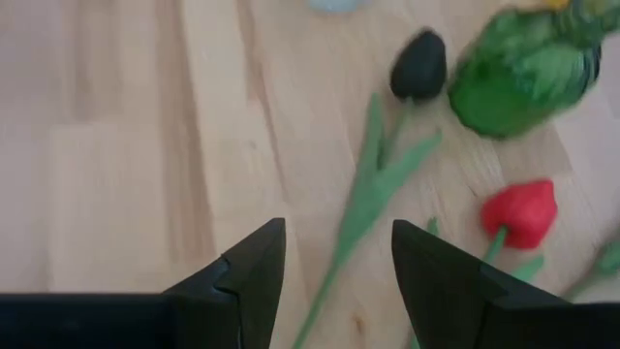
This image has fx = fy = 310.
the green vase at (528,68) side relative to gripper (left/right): right
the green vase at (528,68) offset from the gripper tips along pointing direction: 6.9 cm
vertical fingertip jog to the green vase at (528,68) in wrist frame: 5.2 cm up
